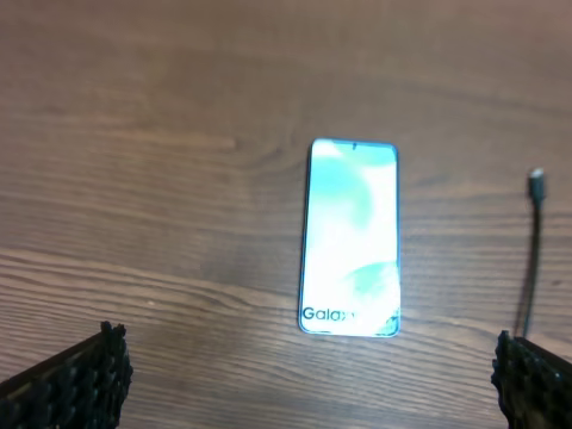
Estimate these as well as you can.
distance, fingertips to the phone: 208 millimeters
